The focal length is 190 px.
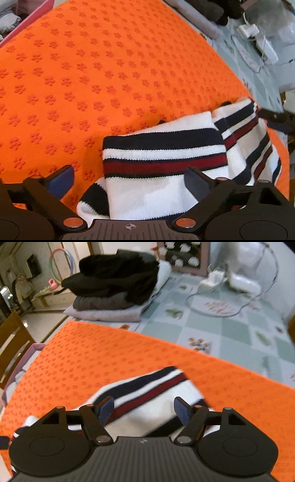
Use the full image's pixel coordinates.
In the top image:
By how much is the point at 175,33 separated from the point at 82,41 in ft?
0.70

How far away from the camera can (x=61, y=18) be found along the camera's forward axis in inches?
8.52

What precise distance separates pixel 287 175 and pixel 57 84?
72.2cm

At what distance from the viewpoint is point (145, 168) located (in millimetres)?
168

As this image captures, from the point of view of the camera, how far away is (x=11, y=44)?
0.543ft

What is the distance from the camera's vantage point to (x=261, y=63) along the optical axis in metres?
0.75

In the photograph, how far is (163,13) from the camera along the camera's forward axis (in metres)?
0.37

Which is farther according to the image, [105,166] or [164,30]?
[164,30]

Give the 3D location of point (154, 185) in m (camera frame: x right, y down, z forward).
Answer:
(0.007, 0.058, 0.165)

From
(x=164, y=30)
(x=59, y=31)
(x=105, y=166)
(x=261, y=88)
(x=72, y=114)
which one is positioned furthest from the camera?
(x=261, y=88)

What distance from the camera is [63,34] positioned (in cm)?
21.0

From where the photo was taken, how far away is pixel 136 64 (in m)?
0.26

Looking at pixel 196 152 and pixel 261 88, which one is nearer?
pixel 196 152

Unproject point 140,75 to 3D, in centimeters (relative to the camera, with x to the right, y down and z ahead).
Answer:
(-0.9, -6.1, 26.1)

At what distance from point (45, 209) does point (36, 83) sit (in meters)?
0.15

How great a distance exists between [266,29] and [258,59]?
0.18m

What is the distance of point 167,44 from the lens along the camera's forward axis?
0.33 m
